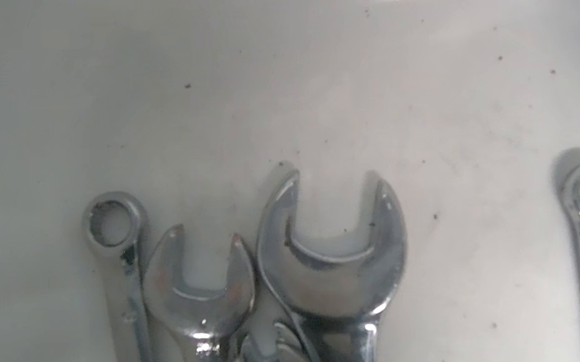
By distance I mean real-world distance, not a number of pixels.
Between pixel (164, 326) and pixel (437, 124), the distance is 80 millimeters.
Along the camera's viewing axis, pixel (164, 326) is 100 millimeters out.
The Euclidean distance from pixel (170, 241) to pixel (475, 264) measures 73 millimeters.
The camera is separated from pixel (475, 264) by 97 millimeters.
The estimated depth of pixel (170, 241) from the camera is 100 millimeters.
